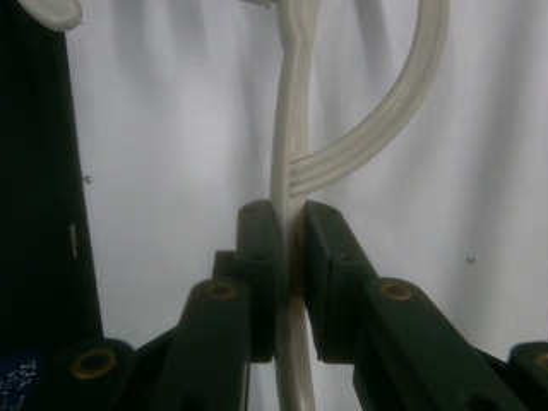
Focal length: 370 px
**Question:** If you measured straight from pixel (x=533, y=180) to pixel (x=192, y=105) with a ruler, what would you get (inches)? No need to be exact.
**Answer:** 5

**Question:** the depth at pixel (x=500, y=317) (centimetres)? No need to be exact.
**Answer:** 14

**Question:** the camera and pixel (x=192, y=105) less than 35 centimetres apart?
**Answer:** yes

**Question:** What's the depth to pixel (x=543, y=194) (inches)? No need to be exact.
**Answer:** 6

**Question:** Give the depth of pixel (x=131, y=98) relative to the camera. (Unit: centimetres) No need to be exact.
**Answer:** 14

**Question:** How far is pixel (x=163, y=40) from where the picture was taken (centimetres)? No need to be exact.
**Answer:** 14

